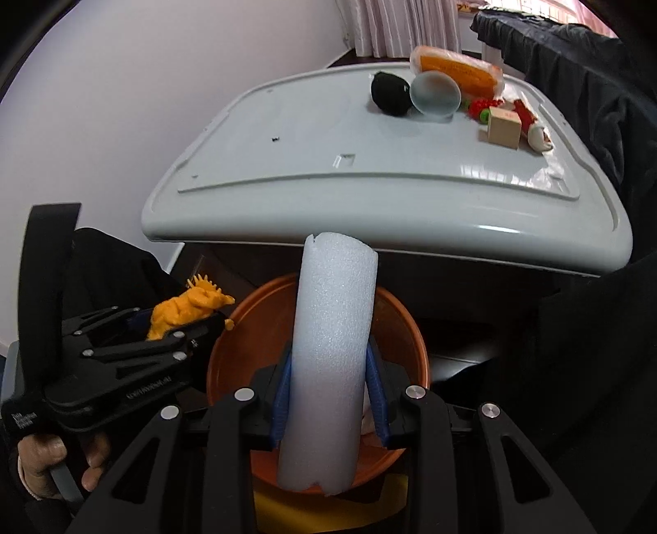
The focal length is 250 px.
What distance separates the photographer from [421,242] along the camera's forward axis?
176mm

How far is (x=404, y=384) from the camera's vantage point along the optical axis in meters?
0.083

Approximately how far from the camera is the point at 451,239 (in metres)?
0.168

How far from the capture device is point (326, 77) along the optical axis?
38.1 centimetres

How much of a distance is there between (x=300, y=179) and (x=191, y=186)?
0.569 ft

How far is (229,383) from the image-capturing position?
0.275 metres

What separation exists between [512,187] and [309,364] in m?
0.221

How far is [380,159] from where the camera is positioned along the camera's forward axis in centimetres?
22.0

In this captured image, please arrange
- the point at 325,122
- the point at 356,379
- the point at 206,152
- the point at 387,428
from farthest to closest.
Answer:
the point at 206,152, the point at 325,122, the point at 356,379, the point at 387,428

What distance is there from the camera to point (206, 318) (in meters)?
0.163

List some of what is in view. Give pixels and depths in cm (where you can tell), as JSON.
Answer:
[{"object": "orange packet", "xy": [460, 72]}, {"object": "clear round lid", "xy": [435, 97]}, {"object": "wooden cube", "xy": [504, 127], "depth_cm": 17.8}, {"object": "white foam tube", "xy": [334, 329], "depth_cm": 10.3}, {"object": "black ball", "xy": [390, 93], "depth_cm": 24.0}]

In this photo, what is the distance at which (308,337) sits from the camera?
10.3 cm

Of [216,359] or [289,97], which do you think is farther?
[289,97]

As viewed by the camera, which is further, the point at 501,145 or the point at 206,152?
the point at 206,152

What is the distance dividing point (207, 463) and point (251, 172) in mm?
287

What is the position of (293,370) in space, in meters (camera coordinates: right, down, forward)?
(-0.016, 0.036, 0.101)

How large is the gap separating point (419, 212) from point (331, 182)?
8.7 cm

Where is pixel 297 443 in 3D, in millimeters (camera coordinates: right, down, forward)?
(-15, 68, 92)
